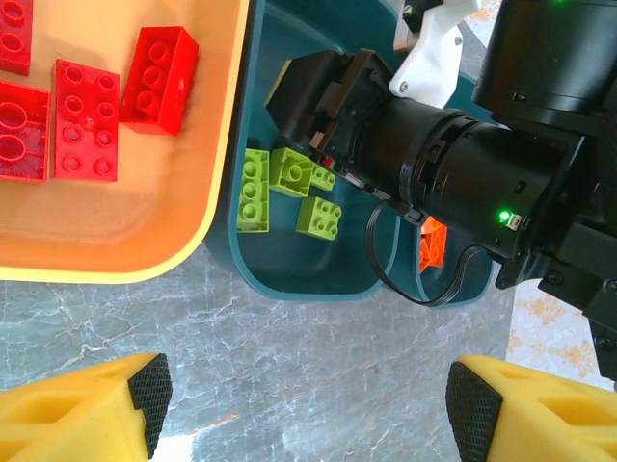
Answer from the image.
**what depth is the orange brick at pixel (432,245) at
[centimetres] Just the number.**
45.1

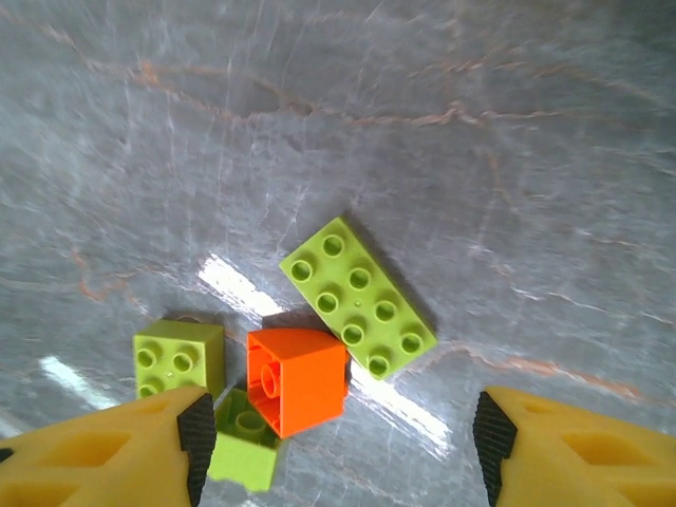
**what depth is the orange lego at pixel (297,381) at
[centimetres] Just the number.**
15.3

